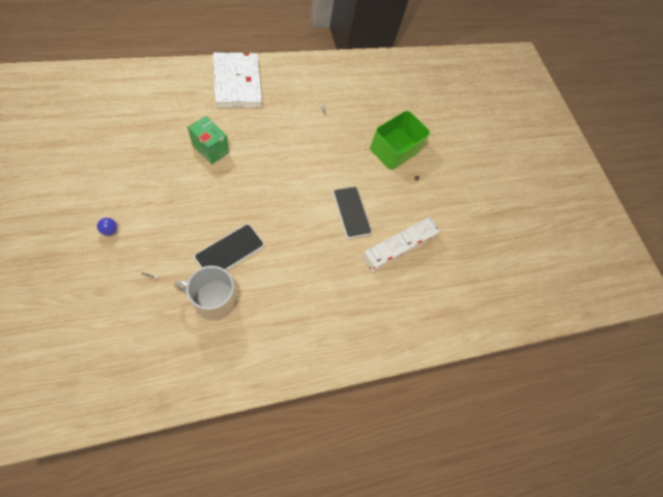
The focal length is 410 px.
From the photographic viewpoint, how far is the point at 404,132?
119.0 centimetres

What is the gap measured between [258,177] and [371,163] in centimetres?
31.1

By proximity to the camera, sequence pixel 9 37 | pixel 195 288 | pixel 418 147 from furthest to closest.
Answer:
1. pixel 9 37
2. pixel 418 147
3. pixel 195 288

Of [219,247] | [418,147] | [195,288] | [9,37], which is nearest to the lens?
[195,288]

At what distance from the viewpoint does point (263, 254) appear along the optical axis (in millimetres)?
976

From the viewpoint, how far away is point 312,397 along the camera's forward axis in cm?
143.3

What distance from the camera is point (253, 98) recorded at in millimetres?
1132

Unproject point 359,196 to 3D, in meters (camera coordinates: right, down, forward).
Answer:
(0.074, -0.136, 1.072)

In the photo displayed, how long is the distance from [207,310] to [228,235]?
0.218 meters

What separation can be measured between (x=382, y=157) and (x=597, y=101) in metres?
1.851

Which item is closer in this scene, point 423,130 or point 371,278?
point 371,278

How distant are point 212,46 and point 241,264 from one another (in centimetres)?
152.8

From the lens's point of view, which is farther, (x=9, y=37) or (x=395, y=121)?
(x=9, y=37)

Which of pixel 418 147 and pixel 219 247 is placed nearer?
pixel 219 247

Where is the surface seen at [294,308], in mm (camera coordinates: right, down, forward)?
(-84, 135, 934)

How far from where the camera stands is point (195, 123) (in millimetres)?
1007

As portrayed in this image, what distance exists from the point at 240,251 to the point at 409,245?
15.90 inches

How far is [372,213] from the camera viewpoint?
3.497 feet

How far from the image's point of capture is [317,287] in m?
0.963

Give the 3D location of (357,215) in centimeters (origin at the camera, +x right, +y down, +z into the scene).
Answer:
(6.7, -8.3, 104.7)

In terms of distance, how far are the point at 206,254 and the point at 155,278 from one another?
0.119 m

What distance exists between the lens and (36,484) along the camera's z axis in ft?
4.000

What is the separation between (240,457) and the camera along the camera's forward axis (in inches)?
52.22
